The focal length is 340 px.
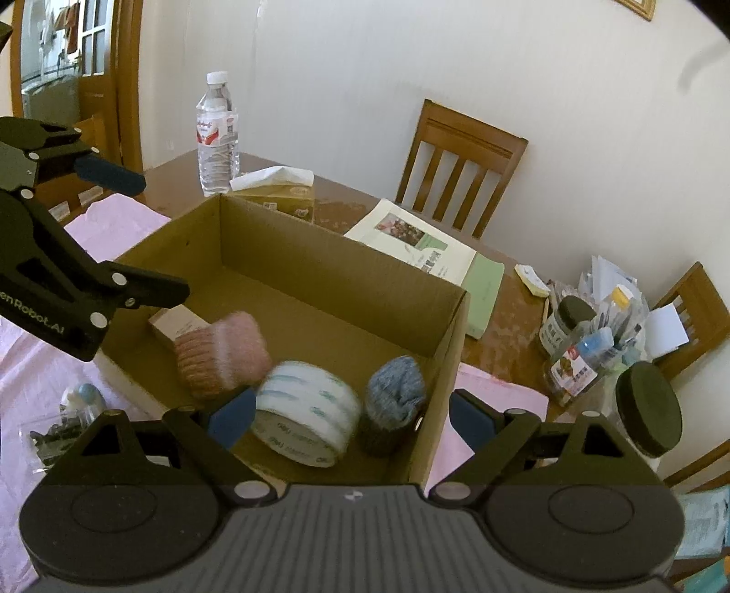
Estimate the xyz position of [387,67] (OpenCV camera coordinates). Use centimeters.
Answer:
(11.3, -86.9, 96.8)

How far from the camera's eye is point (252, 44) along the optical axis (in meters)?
1.056

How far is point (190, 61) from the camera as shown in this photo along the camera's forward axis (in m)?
1.187

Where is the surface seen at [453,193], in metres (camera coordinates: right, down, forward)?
(0.355, -0.434, 1.140)

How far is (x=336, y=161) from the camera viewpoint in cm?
128.7

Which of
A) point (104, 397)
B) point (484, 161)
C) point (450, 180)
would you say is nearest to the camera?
point (104, 397)

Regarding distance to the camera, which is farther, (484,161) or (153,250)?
(484,161)

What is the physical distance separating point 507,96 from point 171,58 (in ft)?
5.310

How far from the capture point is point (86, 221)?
413 millimetres

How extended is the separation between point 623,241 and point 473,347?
41.62 inches

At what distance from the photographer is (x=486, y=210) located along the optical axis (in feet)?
3.614

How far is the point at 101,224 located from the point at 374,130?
1.026 m

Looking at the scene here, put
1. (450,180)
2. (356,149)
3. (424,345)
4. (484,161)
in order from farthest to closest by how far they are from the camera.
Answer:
(356,149), (450,180), (484,161), (424,345)

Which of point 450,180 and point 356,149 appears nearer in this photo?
point 450,180

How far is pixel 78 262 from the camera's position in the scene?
9.7 cm

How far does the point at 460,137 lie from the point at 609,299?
2.634ft

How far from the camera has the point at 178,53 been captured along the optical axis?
117.1 cm

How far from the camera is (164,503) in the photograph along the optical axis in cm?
4.6

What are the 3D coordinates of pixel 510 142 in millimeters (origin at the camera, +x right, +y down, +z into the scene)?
(518, -568, 940)

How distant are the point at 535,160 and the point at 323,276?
101.2 cm

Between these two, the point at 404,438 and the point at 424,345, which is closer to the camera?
the point at 404,438

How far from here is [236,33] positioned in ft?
3.393

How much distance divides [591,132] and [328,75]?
38.11 inches
